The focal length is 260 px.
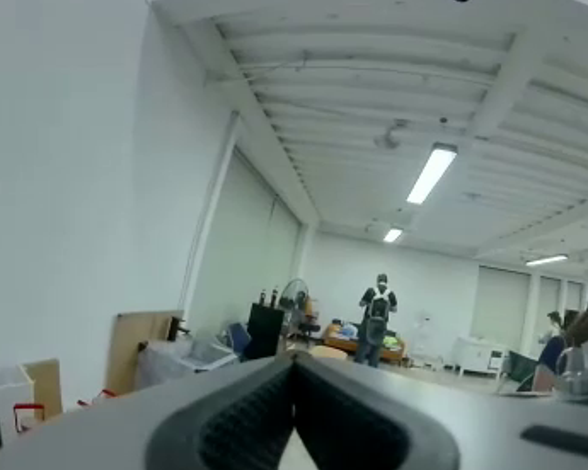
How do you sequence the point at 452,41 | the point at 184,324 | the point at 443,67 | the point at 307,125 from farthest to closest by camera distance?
the point at 307,125
the point at 184,324
the point at 443,67
the point at 452,41

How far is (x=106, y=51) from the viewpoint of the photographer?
0.84 m

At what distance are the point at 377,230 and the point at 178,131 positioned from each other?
13.934 ft

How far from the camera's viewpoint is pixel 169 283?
5.292ft

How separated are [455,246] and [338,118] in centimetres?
445.7

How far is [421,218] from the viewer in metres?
4.00

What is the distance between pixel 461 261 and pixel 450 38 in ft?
16.98

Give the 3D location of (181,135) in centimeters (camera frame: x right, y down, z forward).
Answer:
(-70.2, -62.5, 147.1)

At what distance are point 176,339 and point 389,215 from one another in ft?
12.46

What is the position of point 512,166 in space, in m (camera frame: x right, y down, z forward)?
(2.057, -0.650, 1.964)

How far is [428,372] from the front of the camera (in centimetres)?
427.6

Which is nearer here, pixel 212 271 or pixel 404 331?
pixel 212 271

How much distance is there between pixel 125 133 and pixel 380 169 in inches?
98.71

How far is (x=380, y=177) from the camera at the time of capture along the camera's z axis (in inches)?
118.92

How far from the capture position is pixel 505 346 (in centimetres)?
446.5

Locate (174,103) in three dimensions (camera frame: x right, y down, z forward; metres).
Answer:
(-0.705, -0.785, 1.343)

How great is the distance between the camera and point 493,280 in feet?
16.13

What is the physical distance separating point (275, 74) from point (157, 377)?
85.26 inches

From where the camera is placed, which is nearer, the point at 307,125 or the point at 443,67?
the point at 443,67

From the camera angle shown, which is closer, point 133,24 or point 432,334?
point 133,24

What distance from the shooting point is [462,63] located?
119.9cm

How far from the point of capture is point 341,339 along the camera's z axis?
4.83 metres

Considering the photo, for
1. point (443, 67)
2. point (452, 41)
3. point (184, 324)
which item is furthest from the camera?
point (184, 324)
